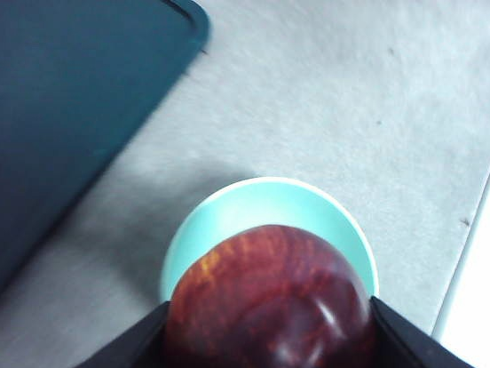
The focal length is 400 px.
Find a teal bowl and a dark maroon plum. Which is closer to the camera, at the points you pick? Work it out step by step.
Teal bowl: pixel (255, 202), depth ~ 25.1 cm
Dark maroon plum: pixel (271, 346), depth ~ 9.3 cm
Comparison: 9.3 < 25.1
Closer to the camera: dark maroon plum
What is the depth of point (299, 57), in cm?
33.3
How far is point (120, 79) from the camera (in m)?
0.283
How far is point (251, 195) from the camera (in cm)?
24.2
